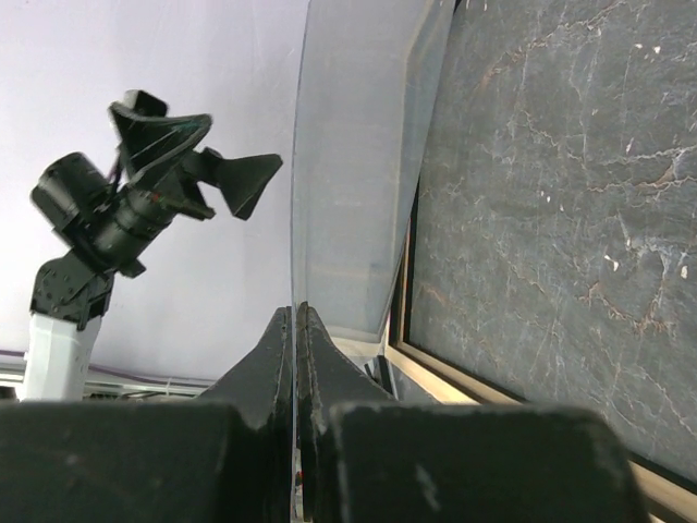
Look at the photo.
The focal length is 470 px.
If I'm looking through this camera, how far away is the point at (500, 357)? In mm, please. 275
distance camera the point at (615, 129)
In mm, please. 190
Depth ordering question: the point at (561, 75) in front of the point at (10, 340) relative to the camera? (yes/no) yes
